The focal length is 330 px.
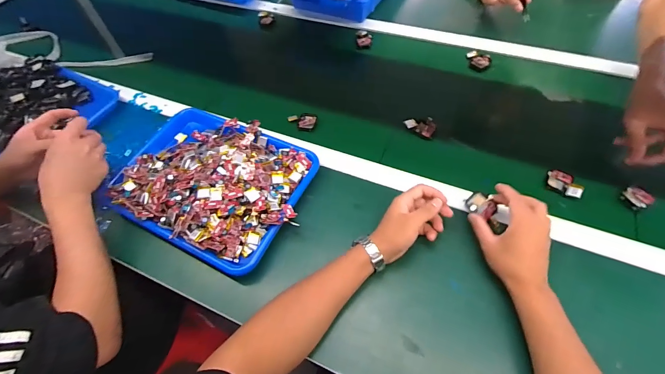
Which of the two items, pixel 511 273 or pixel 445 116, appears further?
pixel 445 116

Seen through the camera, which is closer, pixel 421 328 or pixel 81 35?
pixel 421 328

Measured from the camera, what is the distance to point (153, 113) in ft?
2.37

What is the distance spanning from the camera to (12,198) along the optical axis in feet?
2.02

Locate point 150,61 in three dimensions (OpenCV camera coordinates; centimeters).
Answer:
(-45.1, -31.1, 81.2)

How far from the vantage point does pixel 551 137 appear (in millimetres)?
1133

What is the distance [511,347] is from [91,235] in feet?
1.99

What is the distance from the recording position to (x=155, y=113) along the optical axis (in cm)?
72.4

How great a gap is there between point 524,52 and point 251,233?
2.328 ft

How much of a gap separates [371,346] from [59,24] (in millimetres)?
1383

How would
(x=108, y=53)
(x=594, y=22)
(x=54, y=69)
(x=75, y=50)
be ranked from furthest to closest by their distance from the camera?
(x=108, y=53) > (x=75, y=50) > (x=594, y=22) > (x=54, y=69)

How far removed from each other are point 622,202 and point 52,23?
5.165 ft

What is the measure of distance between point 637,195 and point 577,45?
22.25 inches

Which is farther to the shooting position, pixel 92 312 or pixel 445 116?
pixel 445 116

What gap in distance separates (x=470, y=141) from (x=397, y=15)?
56.9 cm

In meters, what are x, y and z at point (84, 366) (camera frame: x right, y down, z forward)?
(-0.326, 0.236, 0.431)

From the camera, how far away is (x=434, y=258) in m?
0.49

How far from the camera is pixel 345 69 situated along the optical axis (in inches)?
31.20

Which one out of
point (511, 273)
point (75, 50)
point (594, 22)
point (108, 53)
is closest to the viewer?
point (511, 273)

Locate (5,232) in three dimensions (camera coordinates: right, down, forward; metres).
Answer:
(-1.144, 0.159, 1.149)

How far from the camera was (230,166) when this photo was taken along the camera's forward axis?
540mm

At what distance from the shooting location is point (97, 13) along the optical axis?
1254mm

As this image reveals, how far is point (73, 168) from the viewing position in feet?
1.54
